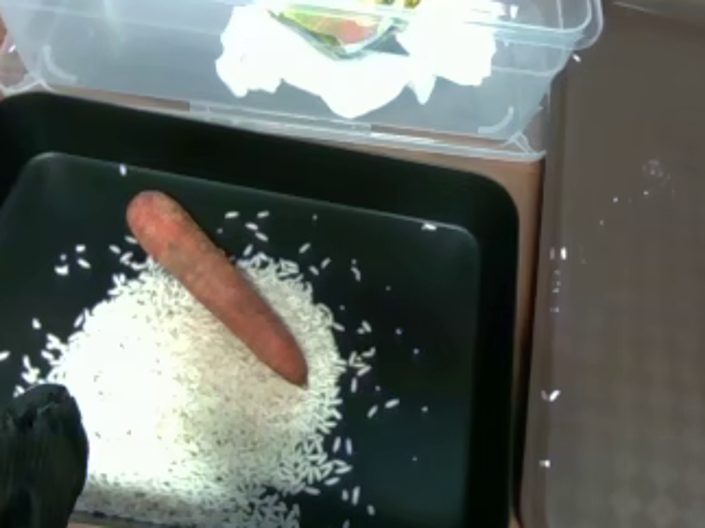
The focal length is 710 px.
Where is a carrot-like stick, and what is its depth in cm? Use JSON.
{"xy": [214, 286], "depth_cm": 32.4}
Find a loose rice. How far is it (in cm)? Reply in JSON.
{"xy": [193, 396], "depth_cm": 32.1}
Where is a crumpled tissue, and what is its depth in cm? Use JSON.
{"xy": [330, 68], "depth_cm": 38.9}
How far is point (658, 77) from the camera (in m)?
0.486
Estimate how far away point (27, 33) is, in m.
0.363
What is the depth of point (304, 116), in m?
0.414
